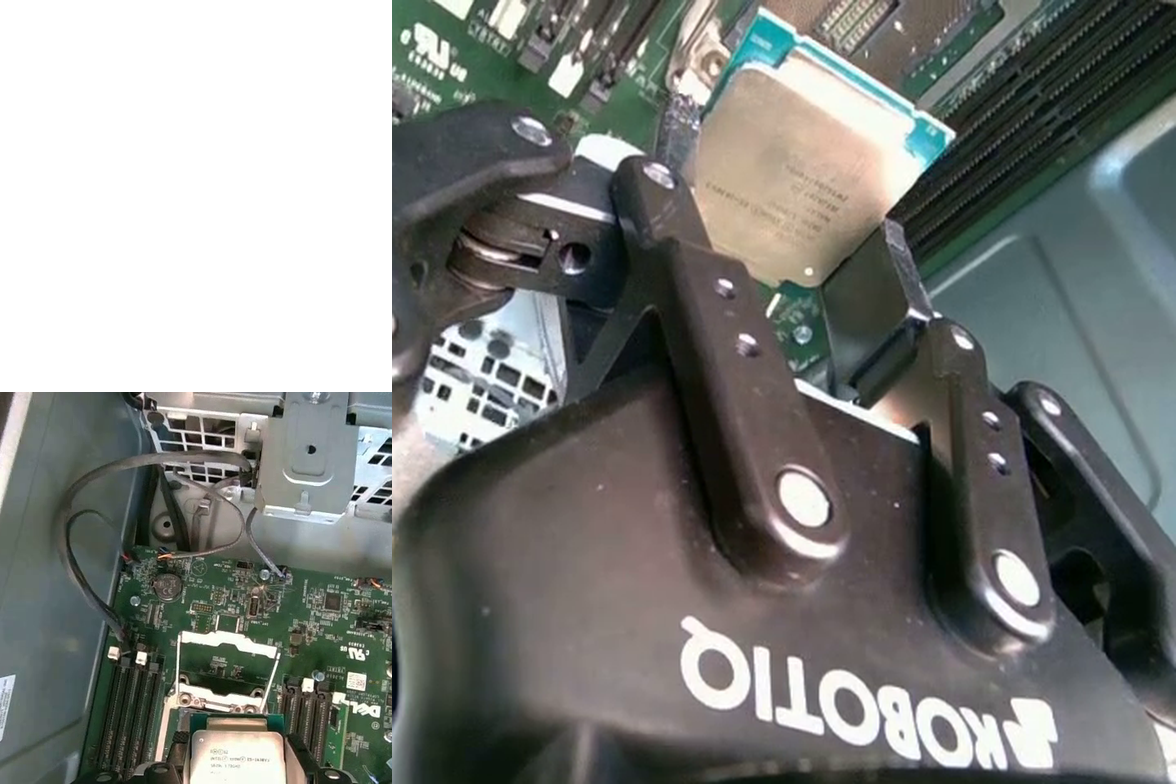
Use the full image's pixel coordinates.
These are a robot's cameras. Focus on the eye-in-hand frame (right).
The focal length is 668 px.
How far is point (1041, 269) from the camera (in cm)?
21.5
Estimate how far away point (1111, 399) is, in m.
0.175
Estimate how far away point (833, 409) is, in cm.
8.6
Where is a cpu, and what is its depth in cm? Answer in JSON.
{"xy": [814, 144], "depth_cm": 12.3}
